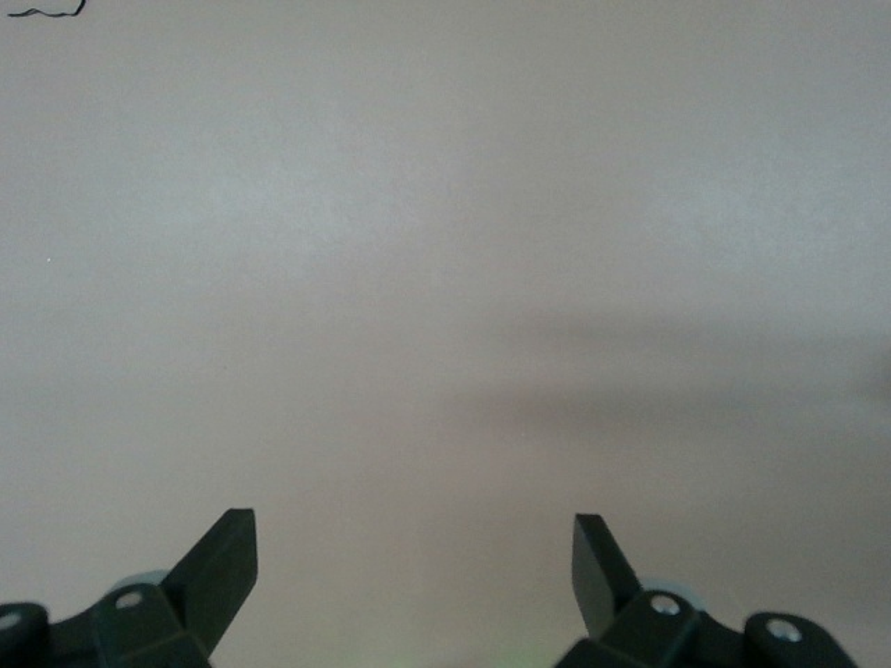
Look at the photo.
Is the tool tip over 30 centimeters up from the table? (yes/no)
Yes.

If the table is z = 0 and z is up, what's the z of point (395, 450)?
0.0 centimeters.

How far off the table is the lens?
61.6 centimeters.

